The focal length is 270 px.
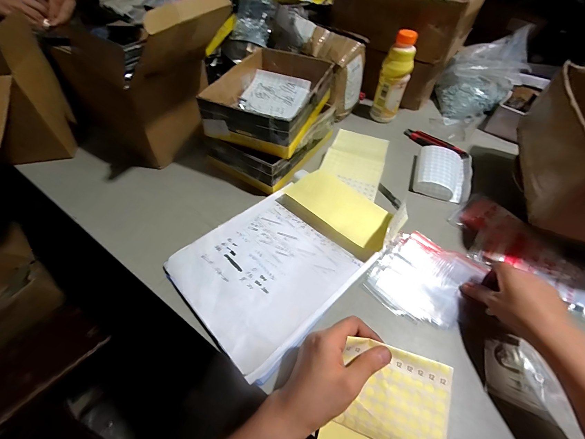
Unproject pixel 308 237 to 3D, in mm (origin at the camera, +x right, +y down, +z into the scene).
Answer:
(27, 31, 452)

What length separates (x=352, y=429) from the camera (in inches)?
11.49

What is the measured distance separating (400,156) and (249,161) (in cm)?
35.0

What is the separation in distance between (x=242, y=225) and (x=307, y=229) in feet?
0.365

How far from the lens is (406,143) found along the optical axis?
0.641 metres

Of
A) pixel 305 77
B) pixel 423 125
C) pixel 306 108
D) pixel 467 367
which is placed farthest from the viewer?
pixel 423 125

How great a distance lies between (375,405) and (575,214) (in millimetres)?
367

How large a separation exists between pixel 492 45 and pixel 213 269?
2.869 feet

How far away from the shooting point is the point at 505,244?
1.453ft

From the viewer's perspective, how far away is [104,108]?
0.494m

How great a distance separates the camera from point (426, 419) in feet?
0.923

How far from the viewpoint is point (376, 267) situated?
420 millimetres

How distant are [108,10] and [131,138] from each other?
3.644ft

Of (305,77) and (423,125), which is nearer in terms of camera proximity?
(305,77)

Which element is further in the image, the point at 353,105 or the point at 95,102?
the point at 353,105

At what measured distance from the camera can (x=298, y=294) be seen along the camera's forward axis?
1.277 feet

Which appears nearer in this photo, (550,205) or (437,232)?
(550,205)

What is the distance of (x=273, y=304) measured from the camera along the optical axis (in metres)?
0.378

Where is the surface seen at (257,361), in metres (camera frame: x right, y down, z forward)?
(-0.043, 0.174, 0.329)

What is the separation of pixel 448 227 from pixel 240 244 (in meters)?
0.371

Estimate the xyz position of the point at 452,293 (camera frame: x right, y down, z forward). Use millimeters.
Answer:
(238, 111, 400)

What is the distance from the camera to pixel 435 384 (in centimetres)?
29.3

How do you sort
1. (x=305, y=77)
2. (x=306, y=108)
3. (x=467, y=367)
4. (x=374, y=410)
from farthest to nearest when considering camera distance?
(x=305, y=77), (x=306, y=108), (x=467, y=367), (x=374, y=410)
